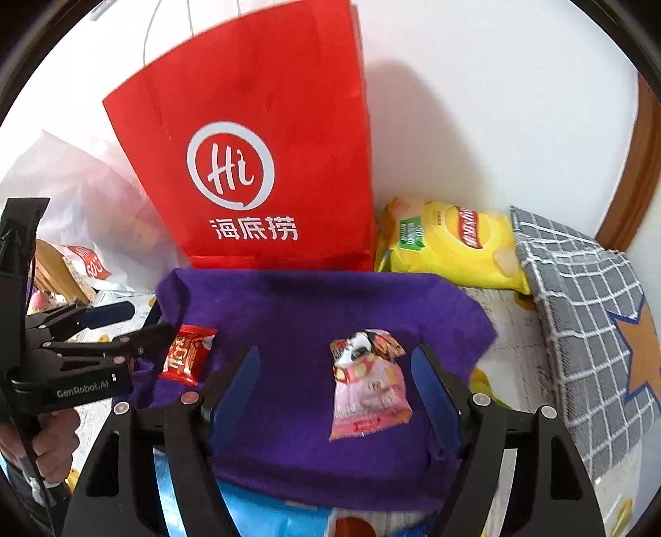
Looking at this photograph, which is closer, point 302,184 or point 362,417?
point 362,417

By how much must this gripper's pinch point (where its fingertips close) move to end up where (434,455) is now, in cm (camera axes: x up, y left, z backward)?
(-9.2, -7.2, -1.6)

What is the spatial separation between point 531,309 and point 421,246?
0.516ft

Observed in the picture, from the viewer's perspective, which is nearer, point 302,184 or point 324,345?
point 302,184

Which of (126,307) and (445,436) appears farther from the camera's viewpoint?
(126,307)

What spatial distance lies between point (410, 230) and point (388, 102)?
15.0 cm

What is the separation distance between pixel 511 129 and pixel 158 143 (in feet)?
1.261

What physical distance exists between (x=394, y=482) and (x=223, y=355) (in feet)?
0.670

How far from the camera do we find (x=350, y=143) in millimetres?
153

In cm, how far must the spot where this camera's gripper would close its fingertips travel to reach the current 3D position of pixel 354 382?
5.3

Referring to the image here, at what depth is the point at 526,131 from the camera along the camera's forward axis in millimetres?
212

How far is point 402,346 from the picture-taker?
227 mm

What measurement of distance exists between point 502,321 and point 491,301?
0.028m

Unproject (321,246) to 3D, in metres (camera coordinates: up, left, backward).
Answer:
(0.032, 0.013, -0.234)

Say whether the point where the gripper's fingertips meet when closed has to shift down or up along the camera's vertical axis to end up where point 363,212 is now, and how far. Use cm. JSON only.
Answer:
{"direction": "up", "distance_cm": 9.1}

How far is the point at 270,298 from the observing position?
278 mm

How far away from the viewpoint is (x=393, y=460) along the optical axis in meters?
0.163

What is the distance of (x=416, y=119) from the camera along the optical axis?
0.785 ft

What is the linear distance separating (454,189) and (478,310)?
173mm

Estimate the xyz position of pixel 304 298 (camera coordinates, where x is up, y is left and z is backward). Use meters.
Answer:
(-0.019, 0.033, -0.272)

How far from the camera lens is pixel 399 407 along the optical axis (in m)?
0.153

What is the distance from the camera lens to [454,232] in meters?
0.260

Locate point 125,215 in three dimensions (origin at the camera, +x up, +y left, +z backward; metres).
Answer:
(0.083, 0.264, -0.230)

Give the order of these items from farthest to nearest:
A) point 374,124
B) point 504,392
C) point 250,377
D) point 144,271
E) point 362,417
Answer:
point 144,271
point 374,124
point 504,392
point 362,417
point 250,377

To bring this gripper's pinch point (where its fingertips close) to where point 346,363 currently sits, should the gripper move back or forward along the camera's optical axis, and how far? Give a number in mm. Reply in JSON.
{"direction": "forward", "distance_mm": 50}

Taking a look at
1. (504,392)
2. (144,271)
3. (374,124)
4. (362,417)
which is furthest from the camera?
(144,271)

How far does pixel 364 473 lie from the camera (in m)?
0.160
